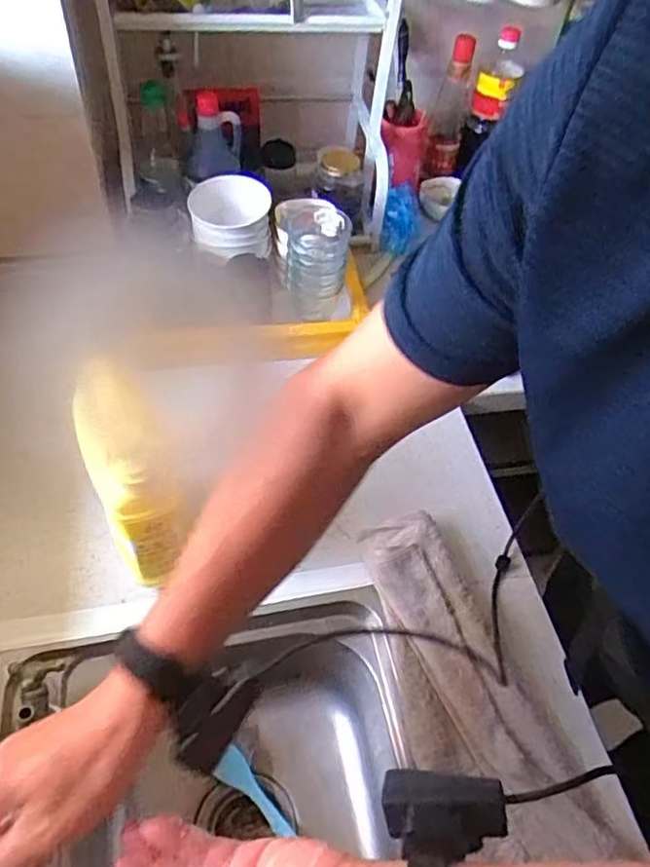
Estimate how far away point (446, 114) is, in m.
1.046
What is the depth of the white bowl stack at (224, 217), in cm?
85.7
